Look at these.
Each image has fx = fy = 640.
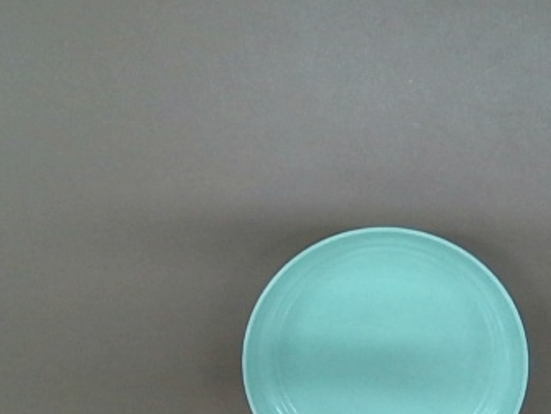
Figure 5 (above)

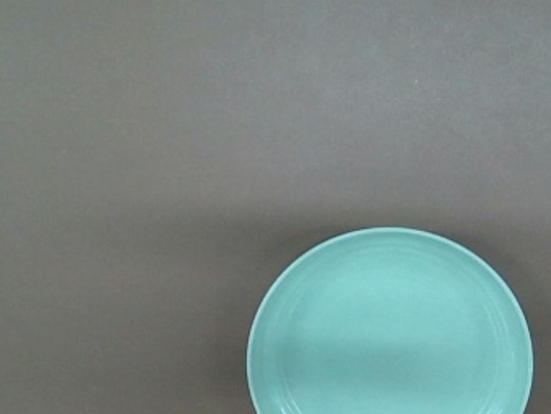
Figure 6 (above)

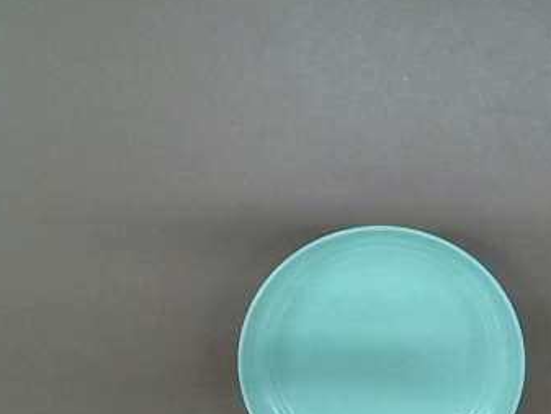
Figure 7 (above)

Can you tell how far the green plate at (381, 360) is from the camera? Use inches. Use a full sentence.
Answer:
The green plate at (381, 360) appears at a camera distance of 17.4 inches.
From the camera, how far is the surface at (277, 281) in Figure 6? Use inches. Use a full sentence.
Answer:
The distance between the lens and the surface at (277, 281) in Figure 6 is 16.8 inches.
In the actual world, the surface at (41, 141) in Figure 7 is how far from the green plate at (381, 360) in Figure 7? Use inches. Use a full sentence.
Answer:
The surface at (41, 141) in Figure 7 and the green plate at (381, 360) in Figure 7 sit about 11.2 inches from each other.
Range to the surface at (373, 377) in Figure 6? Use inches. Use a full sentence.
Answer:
In camera coordinates, the surface at (373, 377) in Figure 6 has a depth of 17.6 inches.
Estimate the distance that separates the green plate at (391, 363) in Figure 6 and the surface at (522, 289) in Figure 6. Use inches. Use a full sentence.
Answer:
The direct distance between the green plate at (391, 363) in Figure 6 and the surface at (522, 289) in Figure 6 works out to 4.2 inches.
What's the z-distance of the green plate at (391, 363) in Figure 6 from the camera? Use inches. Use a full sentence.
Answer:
Along the camera's viewing axis, the green plate at (391, 363) in Figure 6 is 17.4 inches out.
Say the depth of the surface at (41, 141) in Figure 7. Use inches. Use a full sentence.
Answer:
Along the camera's viewing axis, the surface at (41, 141) in Figure 7 is 18.6 inches out.
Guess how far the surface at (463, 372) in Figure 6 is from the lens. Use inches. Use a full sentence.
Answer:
From the look of it, the surface at (463, 372) in Figure 6 is 17.1 inches from the camera.
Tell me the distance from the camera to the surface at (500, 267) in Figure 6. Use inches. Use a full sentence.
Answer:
From the look of it, the surface at (500, 267) in Figure 6 is 16.9 inches from the camera.
